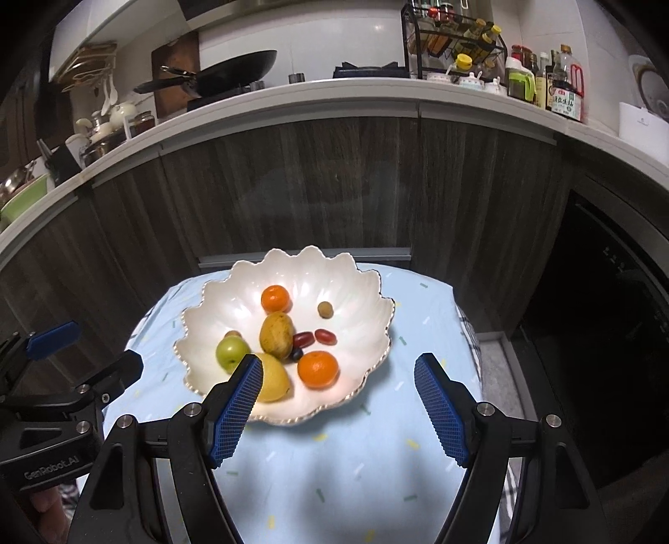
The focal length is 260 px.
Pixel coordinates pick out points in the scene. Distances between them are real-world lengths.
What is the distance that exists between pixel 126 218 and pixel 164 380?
0.568 meters

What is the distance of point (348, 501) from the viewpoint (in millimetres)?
188

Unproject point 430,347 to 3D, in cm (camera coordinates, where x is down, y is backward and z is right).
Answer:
(7.7, -32.1, 12.1)

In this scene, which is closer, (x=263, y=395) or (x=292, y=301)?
(x=263, y=395)

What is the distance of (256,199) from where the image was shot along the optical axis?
53.1 cm

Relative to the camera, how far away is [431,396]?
0.295 ft

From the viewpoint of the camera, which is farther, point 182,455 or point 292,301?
point 292,301

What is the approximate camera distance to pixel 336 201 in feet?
1.733

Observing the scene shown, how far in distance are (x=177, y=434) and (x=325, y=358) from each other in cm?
22.6

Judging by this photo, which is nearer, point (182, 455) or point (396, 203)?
point (182, 455)

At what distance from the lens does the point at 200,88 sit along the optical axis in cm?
50.3

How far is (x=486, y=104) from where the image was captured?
13.16 inches

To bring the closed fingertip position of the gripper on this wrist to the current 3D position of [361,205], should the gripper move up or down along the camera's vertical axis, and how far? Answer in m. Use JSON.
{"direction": "up", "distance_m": 0.214}

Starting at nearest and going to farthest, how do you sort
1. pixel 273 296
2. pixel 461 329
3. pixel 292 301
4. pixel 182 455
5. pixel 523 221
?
pixel 182 455, pixel 461 329, pixel 273 296, pixel 292 301, pixel 523 221

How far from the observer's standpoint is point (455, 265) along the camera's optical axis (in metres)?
0.611

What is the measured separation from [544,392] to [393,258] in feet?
1.944

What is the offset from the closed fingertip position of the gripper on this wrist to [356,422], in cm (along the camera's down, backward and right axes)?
(11.0, -12.7, 1.9)

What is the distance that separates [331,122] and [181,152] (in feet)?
1.129

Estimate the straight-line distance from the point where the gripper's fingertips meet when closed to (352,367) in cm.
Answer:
18.1

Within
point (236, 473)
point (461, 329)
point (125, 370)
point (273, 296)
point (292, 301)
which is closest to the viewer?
point (125, 370)

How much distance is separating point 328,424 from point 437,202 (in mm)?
477

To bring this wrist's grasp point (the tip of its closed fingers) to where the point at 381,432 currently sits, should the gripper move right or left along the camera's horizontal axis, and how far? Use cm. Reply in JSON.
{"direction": "right", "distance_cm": 4.6}

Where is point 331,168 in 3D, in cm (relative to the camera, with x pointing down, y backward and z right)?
(-24.1, -48.1, -1.4)

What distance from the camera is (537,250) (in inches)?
21.52

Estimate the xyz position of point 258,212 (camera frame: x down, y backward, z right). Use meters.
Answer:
(-0.173, -0.552, -0.181)

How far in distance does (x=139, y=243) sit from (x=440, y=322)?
2.701 feet

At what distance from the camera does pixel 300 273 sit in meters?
0.405
